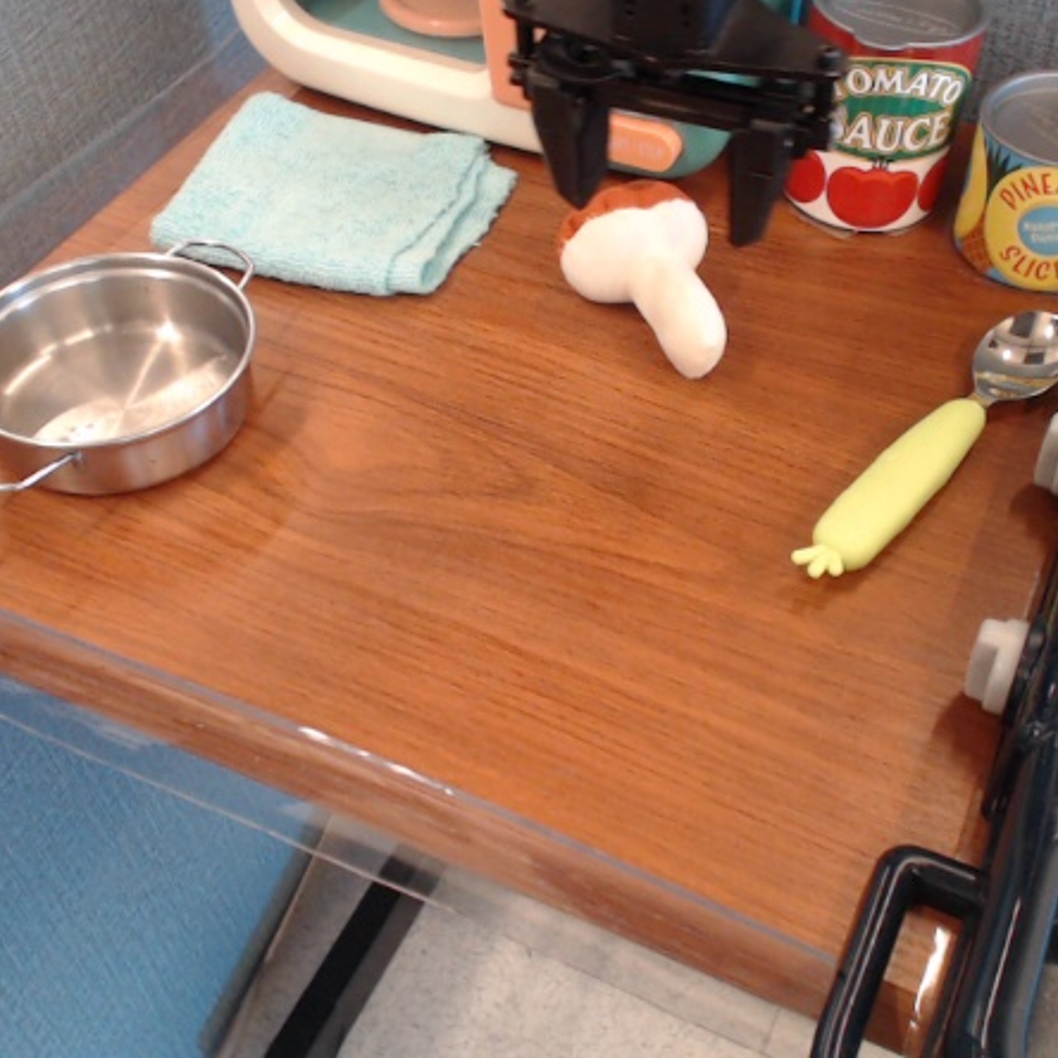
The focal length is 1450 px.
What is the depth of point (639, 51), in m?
0.404
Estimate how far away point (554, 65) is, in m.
0.424
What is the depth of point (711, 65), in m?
0.401
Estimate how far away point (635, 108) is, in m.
0.431
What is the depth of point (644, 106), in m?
0.429
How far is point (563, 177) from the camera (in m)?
0.452
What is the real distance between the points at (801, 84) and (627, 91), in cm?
5.2
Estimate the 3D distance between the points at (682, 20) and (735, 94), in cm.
3.5
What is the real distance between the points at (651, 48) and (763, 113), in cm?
3.6
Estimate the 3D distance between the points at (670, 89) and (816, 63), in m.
0.045
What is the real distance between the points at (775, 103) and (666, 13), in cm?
4.1
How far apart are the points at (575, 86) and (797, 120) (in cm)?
6.6
